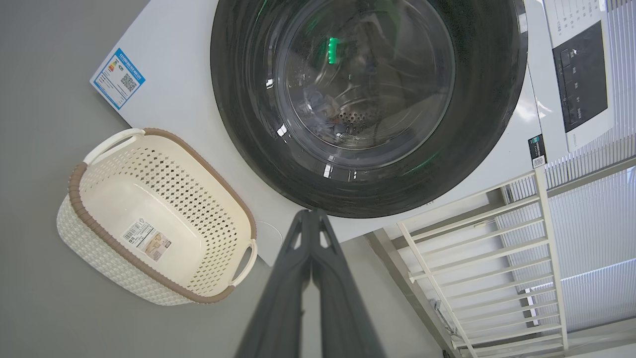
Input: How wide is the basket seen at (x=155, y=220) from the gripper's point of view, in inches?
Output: 11.1 inches
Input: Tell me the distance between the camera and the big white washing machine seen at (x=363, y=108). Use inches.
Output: 17.3 inches
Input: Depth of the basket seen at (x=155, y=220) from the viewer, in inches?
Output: 18.7 inches
